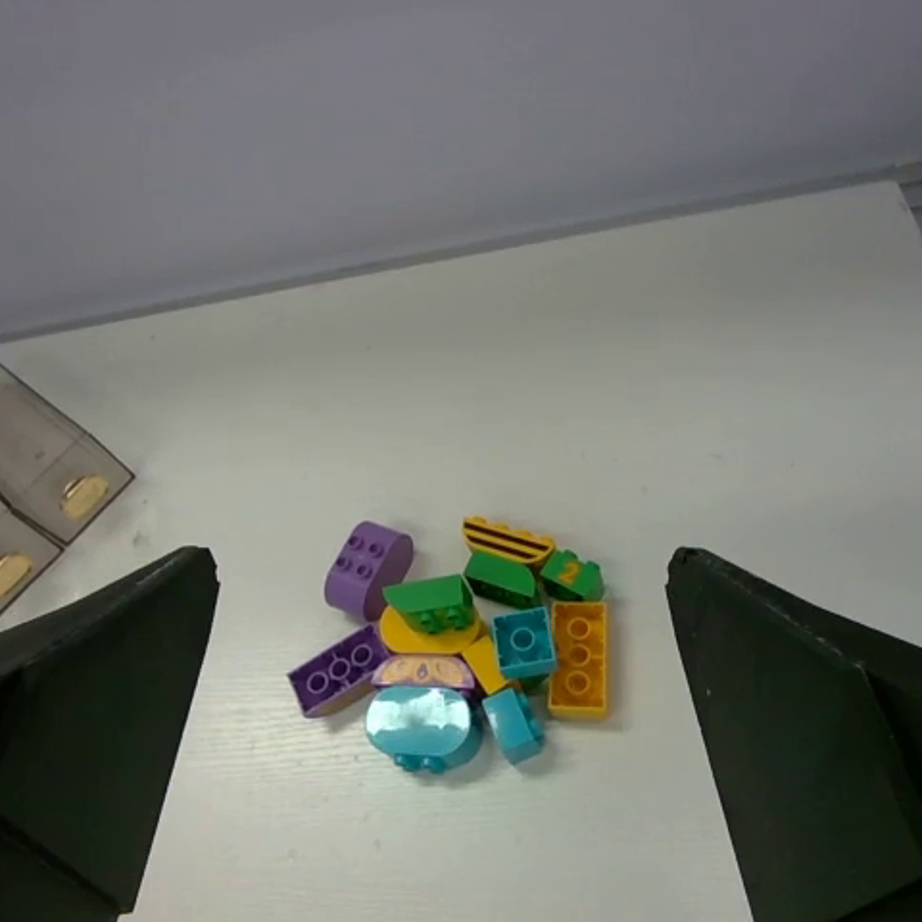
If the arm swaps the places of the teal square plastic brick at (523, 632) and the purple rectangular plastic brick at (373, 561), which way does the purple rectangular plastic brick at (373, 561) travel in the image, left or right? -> right
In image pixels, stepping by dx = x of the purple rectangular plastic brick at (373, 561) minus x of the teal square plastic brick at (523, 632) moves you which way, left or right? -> left
